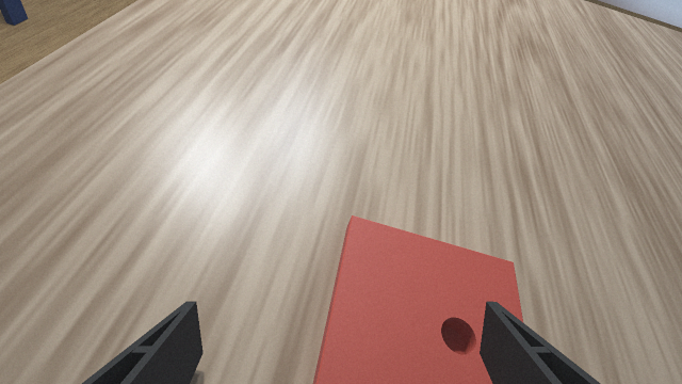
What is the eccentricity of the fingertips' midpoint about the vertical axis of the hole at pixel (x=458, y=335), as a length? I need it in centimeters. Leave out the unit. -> 4
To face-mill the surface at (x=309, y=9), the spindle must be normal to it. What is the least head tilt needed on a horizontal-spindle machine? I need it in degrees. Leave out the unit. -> 90
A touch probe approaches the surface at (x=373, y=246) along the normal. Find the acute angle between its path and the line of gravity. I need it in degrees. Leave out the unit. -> 0
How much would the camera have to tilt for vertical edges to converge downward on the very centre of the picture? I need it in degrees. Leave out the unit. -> 43
